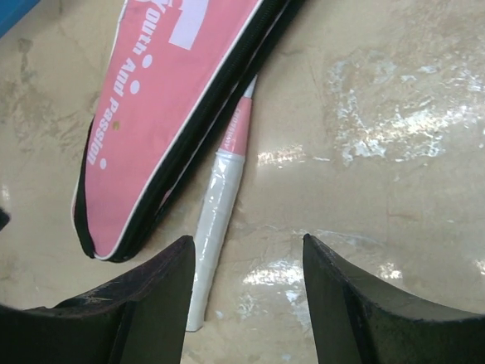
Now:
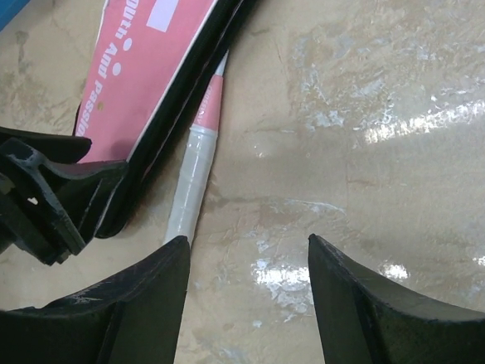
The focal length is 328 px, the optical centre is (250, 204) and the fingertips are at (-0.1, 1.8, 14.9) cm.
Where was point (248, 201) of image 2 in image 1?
[277, 230]
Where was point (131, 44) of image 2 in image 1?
[151, 61]
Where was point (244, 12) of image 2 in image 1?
[278, 32]
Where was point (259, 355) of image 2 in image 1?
out of view
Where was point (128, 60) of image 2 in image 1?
[148, 79]
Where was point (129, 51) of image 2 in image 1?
[149, 69]
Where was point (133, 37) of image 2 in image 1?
[154, 54]
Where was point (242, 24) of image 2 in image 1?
[274, 44]
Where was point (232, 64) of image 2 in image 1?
[261, 85]
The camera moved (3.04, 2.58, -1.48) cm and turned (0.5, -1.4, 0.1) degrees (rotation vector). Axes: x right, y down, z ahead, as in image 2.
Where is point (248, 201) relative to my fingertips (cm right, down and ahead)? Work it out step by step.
Match in image 1: (277, 230)
Lens distortion: small
Corrected for the turn = (277, 230) rotated by (-0.5, 1.4, -0.1) degrees = (285, 233)
Shift in x = 285 − 248 = 37 px
Pixels from centre = 285 − 250 = 35 px
Depth = (focal length × move right − pixels from centre × move ahead) ÷ shift = (328 × 3.04 − 35 × (-1.48)) ÷ 37 = (997.12 − (-51.8)) ÷ 37 = 1048.92 ÷ 37 = 28.3 cm
Right of the camera = (x − centre x) × depth ÷ focal length = (248 − 250) × 28.3 ÷ 328 = -0.2 cm
Down from the camera = (y − centre y) × depth ÷ focal length = (201 − 204) × 28.3 ÷ 328 = -0.3 cm
From the fingertips = (right, down, depth) − fingertips = (-0.2, -0.3, 28.3) − (-0.1, 1.8, 14.9) = (-0.1, -2.1, 13.4) cm
Would the fingertips close on that exact spot? no
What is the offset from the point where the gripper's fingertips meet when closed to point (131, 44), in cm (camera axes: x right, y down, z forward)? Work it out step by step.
Match in image 1: (151, 61)
Lens distortion: small
Corrected for the turn = (151, 61) rotated by (-0.5, 1.4, -0.1) degrees = (160, 66)
Shift in x = 160 − 131 = 29 px
Pixels from centre = 160 − 250 = -90 px
Depth = (focal length × move right − pixels from centre × move ahead) ÷ shift = (328 × 3.04 − (-90) × (-1.48)) ÷ 29 = (997.12 − 133.2) ÷ 29 = 863.92 ÷ 29 = 29.8 cm
Right of the camera ≈ -11.0 cm
Down from the camera ≈ -14.7 cm
From the fingertips = (right, down, depth) − fingertips = (-11.0, -14.7, 29.8) − (-0.1, 1.8, 14.9) = (-10.9, -16.5, 14.9) cm
Would the fingertips close on that exact spot? no
